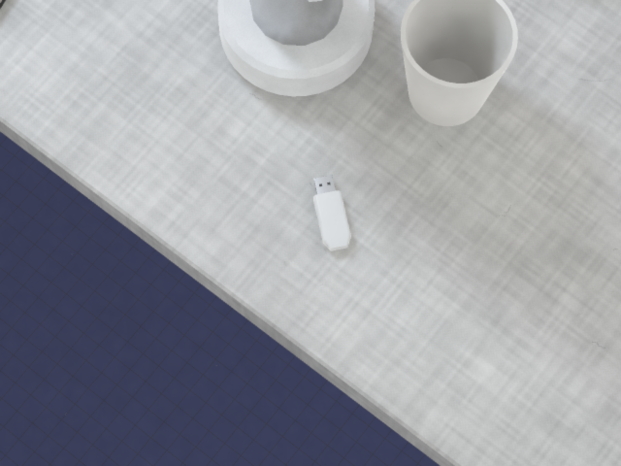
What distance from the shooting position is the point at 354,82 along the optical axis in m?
1.041

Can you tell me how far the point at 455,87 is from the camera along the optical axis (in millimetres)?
950

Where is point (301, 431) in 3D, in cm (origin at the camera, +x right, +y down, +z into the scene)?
(-1.1, 23.4, 187.1)

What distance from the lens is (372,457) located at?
6.107 feet

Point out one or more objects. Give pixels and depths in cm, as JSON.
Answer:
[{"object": "cup", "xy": [455, 55], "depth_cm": 103.9}]

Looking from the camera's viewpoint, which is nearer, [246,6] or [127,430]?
[246,6]

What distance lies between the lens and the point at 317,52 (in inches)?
39.73

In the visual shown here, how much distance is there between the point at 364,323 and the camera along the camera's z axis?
3.238 feet

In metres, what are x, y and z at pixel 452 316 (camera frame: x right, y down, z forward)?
(0.088, 0.052, 0.989)

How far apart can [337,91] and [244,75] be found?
0.062m

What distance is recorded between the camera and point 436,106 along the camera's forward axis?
0.994 m

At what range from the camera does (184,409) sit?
1.878 meters

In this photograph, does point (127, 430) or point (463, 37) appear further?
point (127, 430)

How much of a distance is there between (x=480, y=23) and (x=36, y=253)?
1.052 meters

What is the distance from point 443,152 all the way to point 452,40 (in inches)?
2.86

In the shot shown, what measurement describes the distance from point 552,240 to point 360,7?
0.193 metres

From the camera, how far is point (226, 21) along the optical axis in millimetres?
1016

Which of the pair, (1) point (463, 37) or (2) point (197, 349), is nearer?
(1) point (463, 37)
